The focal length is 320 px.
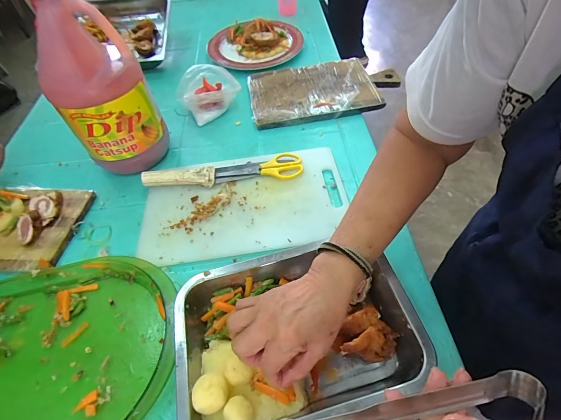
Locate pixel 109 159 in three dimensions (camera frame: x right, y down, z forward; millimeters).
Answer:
(-293, -86, 551)

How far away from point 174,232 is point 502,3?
0.45 metres

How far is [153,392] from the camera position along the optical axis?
337 millimetres

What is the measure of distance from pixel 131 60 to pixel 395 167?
1.388 ft

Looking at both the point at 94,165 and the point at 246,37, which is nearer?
the point at 94,165

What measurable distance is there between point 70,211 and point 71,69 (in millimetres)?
225

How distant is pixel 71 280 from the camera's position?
0.46m

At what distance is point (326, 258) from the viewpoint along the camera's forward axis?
32.5cm

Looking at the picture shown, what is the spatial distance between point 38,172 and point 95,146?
19.9 centimetres

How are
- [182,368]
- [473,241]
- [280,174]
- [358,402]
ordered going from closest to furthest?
[358,402] < [182,368] < [473,241] < [280,174]

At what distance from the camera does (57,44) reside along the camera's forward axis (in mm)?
432

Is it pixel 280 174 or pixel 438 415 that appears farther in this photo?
pixel 280 174

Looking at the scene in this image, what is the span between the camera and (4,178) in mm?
624

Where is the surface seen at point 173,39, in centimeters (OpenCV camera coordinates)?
(-29.8, -47.7, 89.2)

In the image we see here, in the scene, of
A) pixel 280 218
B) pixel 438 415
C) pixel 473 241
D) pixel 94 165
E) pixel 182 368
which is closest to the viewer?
pixel 438 415

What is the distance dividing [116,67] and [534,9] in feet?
1.65

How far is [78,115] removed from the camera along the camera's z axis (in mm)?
475

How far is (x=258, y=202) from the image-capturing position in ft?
1.68

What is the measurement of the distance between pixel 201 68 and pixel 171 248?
39.8cm

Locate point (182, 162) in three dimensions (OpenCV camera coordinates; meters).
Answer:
(-0.183, -0.088, 0.600)

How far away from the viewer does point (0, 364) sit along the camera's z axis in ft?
1.29

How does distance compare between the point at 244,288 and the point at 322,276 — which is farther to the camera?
the point at 244,288

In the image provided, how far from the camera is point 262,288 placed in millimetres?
400
